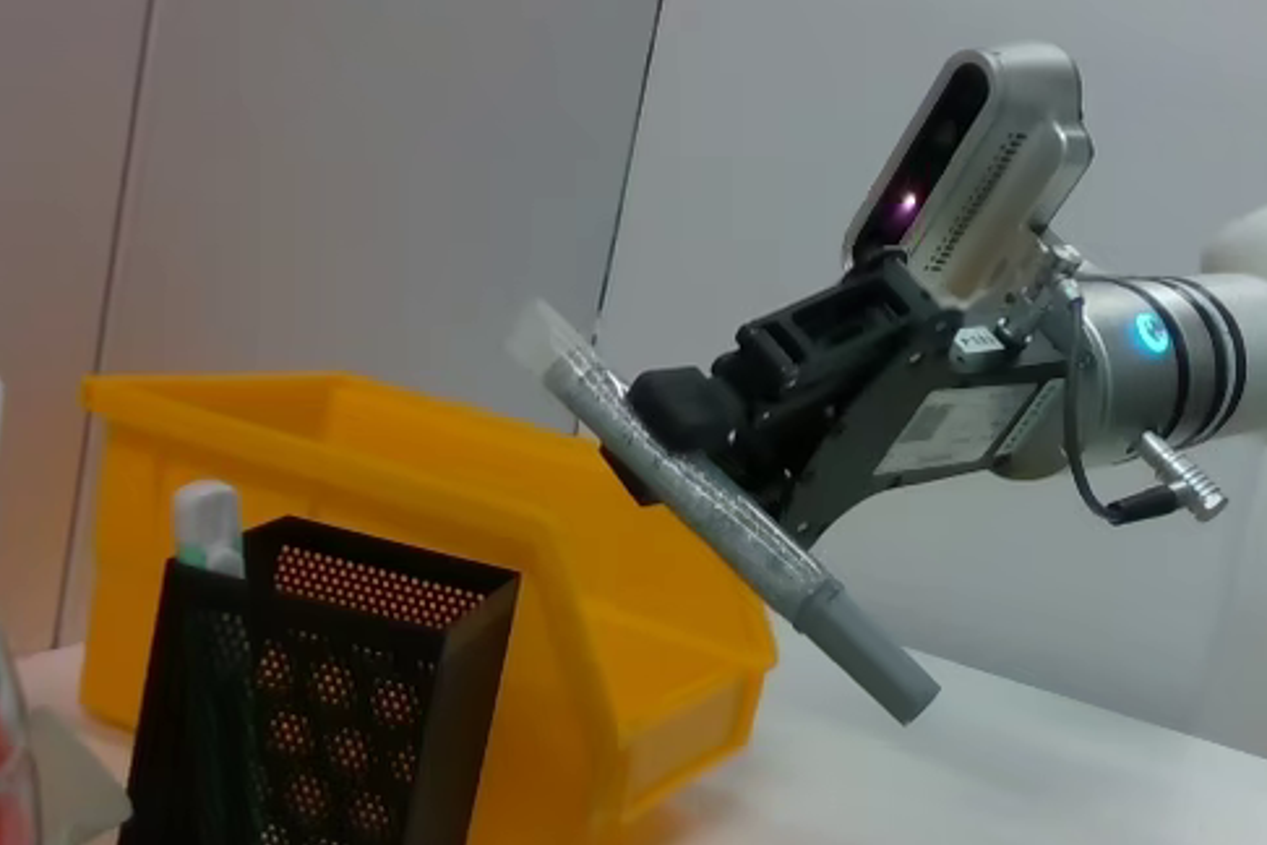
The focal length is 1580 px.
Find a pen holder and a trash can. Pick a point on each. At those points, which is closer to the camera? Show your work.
Pen holder: pixel (316, 791), depth ≈ 39.6 cm
Trash can: pixel (577, 614), depth ≈ 48.5 cm
Comparison: 39.6 < 48.5
Closer to the camera: pen holder
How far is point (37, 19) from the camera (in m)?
0.552
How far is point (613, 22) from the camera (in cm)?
93.5
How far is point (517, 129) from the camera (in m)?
0.861
